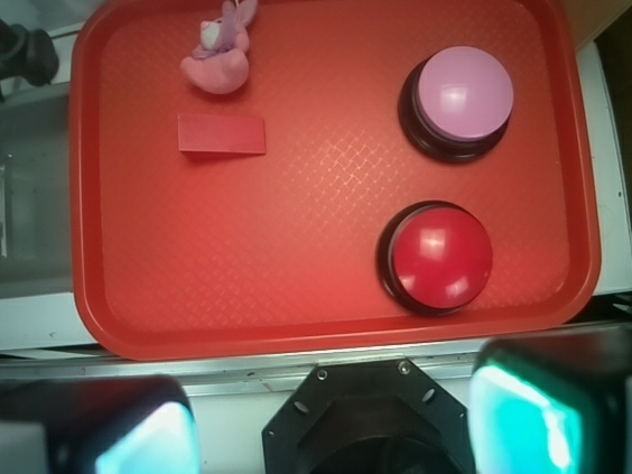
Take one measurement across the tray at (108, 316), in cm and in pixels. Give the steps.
Real span ~ 42.3 cm
Edges: (71, 178), (590, 163)
Apparent span = sqrt((590 - 71)**2 + (178 - 163)**2) = 519 px
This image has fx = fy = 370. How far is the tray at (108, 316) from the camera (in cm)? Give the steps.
Distance = focal length * real span / apparent span = 370 * 42.3 / 519 = 30.2 cm
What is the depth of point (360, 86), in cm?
31.1
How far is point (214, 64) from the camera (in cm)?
28.0
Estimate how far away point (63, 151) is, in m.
0.306
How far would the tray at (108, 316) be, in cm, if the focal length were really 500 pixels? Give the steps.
Distance = focal length * real span / apparent span = 500 * 42.3 / 519 = 40.8 cm
